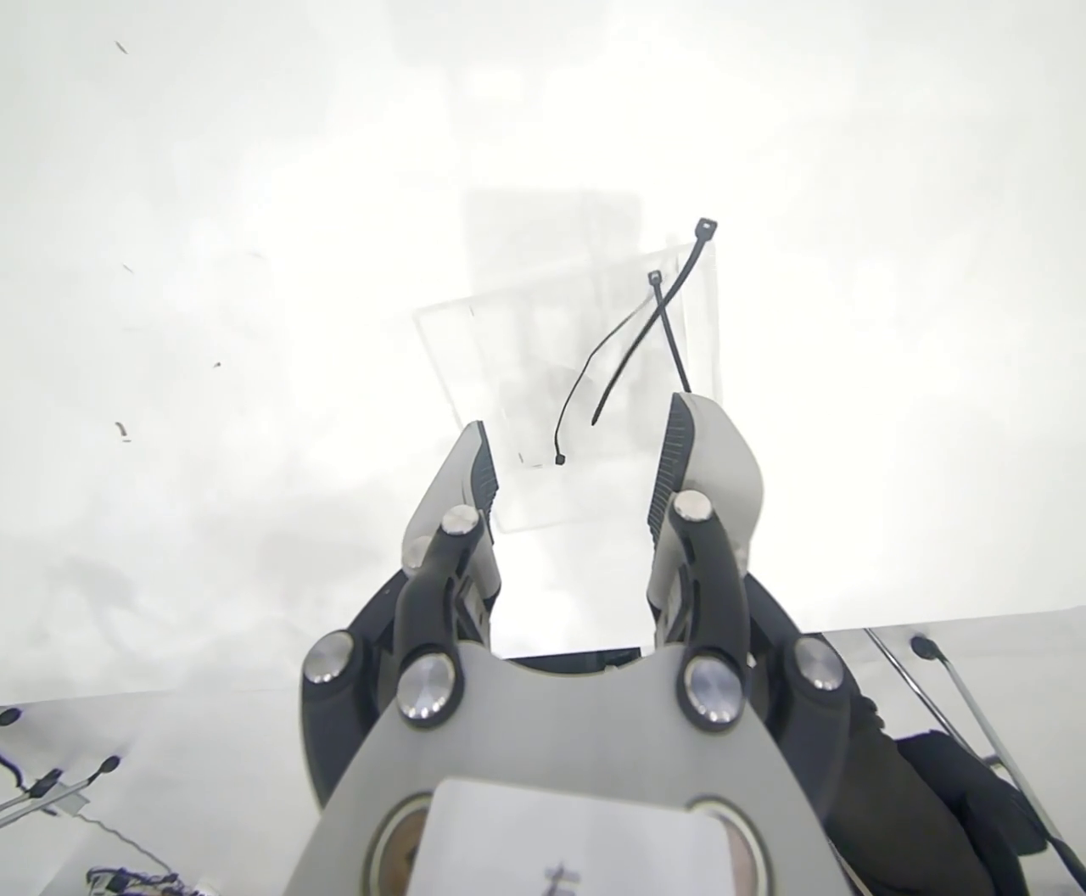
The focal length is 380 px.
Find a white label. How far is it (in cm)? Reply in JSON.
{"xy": [488, 838], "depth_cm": 4.4}
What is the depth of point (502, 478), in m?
0.20
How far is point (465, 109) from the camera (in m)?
0.13
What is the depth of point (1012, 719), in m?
1.26
